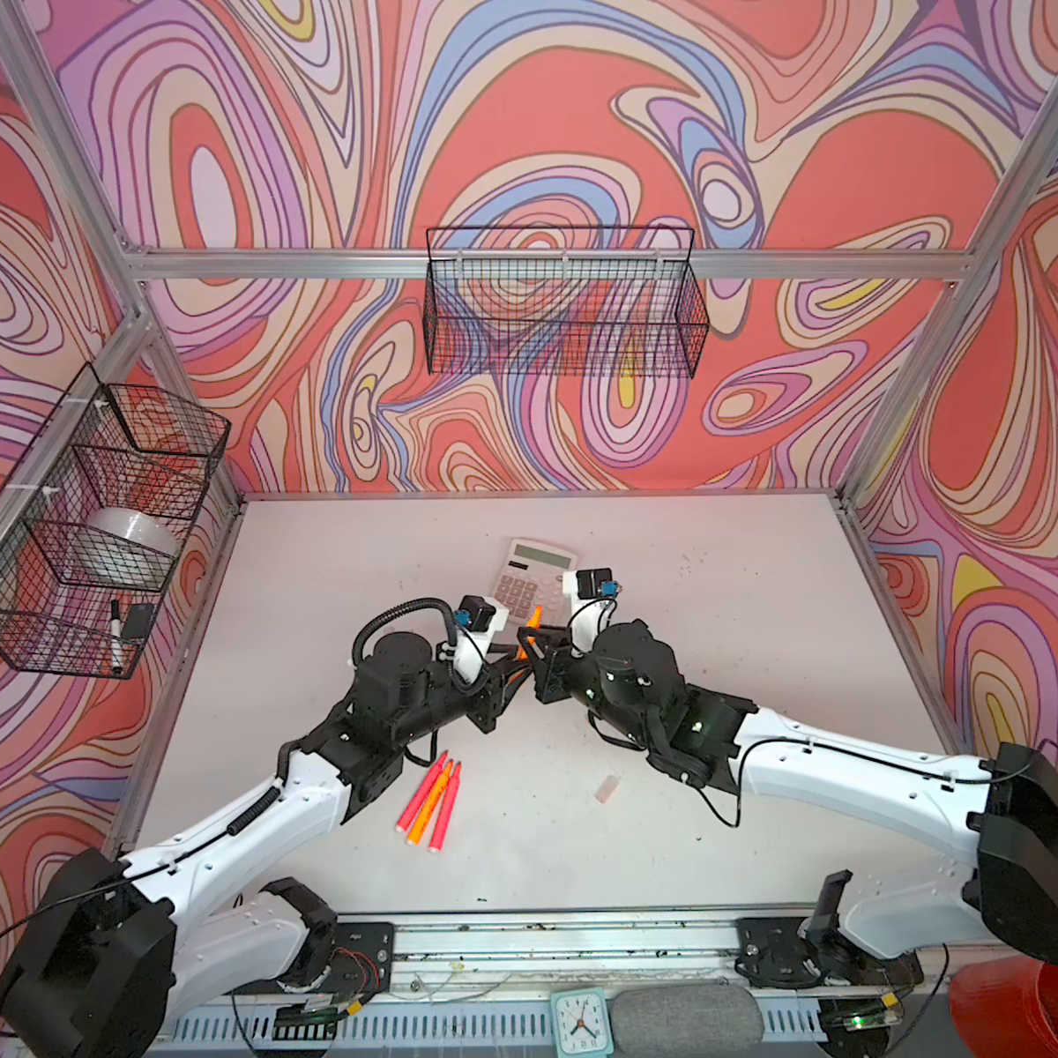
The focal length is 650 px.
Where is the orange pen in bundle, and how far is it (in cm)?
(439, 783), 86.9 cm
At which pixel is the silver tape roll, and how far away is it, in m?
(120, 547), 0.710 m
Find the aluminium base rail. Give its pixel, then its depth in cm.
(487, 984), 73.5 cm
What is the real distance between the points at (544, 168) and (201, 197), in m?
0.463
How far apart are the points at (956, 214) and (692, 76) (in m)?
0.429
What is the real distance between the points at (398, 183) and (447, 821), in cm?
85.2
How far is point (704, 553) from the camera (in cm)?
115.4
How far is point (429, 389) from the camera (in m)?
1.116
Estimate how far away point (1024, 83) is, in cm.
78.9
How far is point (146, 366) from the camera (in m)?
1.001
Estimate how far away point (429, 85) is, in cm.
79.3
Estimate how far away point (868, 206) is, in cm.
91.3
